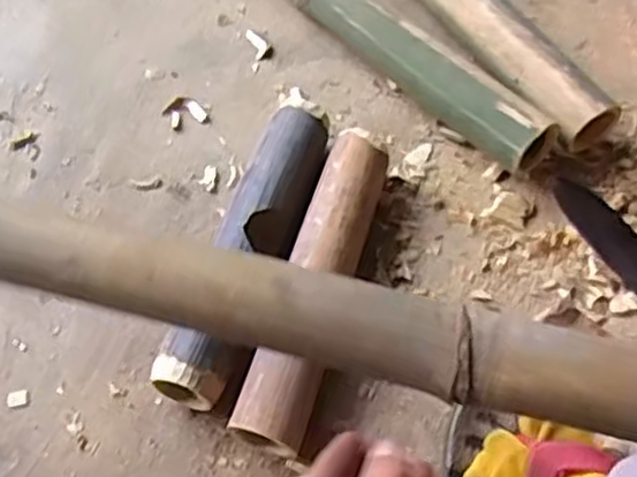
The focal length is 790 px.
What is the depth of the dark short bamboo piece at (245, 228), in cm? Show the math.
Endpoints: (322, 110), (180, 404)
Real size ≈ 26.9 cm
Size in pixels = sqrt((322 - 180)^2 + (404 - 110)^2) = 326 px
Depth = focal length * real size / size in pixels = 790 * 26.9 / 326 = 65.2 cm
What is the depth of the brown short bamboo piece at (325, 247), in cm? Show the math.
Endpoints: (371, 135), (257, 444)
Real size ≈ 26.3 cm
Size in pixels = sqrt((371 - 257)^2 + (444 - 135)^2) = 329 px
Depth = focal length * real size / size in pixels = 790 * 26.3 / 329 = 63.2 cm
